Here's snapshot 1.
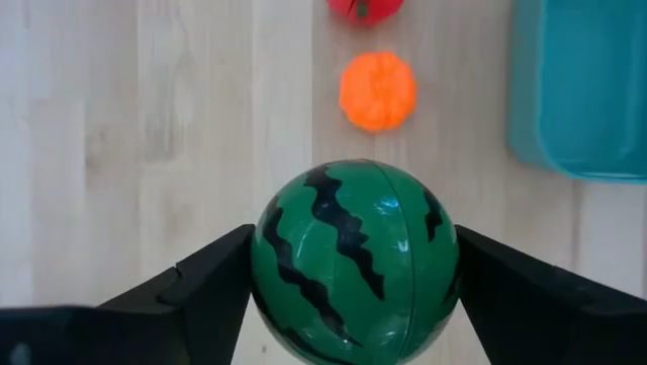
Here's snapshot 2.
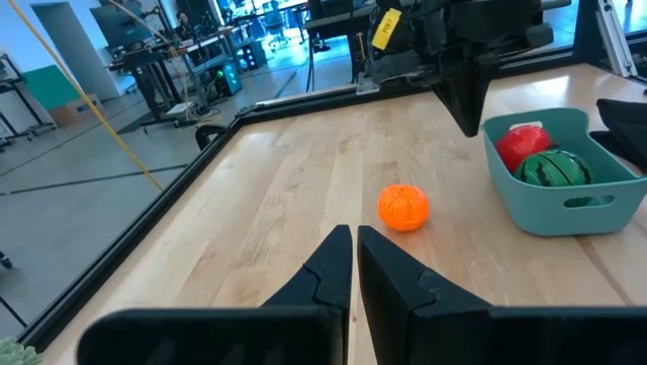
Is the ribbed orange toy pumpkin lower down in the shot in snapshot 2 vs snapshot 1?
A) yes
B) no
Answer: A
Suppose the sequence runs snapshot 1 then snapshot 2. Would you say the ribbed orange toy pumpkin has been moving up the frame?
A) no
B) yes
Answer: A
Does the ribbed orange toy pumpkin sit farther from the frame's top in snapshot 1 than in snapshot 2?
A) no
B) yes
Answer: A
